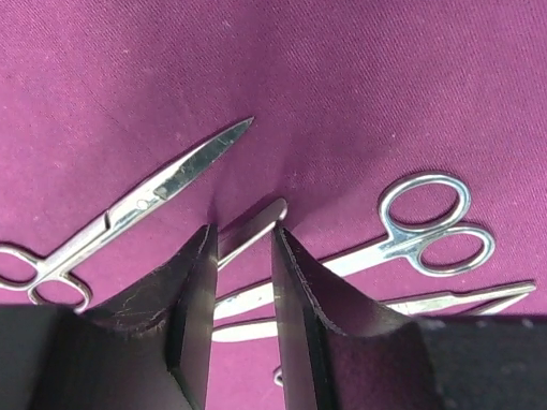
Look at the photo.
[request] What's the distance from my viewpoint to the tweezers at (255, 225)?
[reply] 14.6 cm
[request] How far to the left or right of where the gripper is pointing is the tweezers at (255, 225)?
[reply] 0.4 cm to the right
